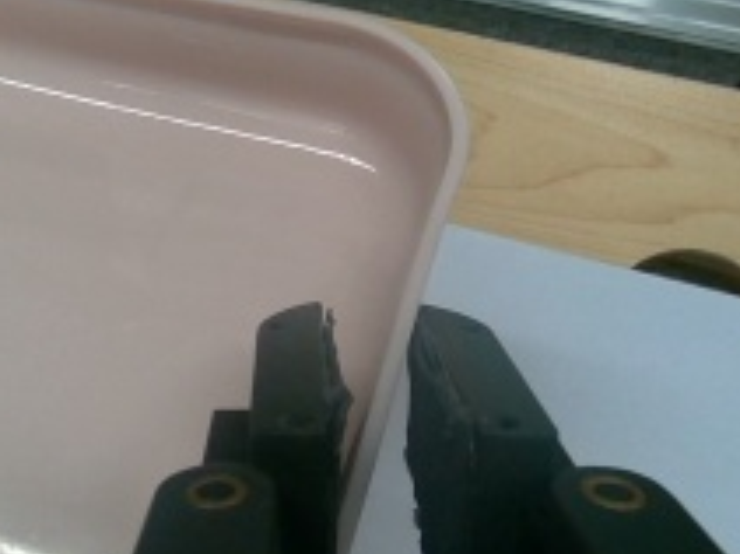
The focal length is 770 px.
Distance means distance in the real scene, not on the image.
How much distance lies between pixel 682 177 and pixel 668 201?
1.0 centimetres

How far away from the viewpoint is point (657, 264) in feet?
0.78

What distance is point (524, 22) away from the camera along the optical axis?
1041 mm

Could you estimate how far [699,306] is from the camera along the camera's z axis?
0.21 meters

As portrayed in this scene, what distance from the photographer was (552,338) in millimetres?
209

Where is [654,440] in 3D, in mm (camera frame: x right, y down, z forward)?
(72, 42, 198)

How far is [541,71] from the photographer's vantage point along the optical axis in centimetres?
26.7

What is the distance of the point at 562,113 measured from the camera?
0.26m

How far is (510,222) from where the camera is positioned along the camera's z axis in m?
0.24

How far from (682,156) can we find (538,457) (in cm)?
20.3

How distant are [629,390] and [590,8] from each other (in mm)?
949

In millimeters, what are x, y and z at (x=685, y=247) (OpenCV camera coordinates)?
(95, -9, 241)

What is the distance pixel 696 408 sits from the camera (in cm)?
20.1

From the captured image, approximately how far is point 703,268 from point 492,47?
10.1 cm

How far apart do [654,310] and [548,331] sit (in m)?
0.03

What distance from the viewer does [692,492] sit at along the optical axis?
193mm

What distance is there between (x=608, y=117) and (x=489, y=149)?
4.0cm

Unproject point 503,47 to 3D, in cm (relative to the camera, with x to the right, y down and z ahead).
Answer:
(4.5, -7.8, 27.1)
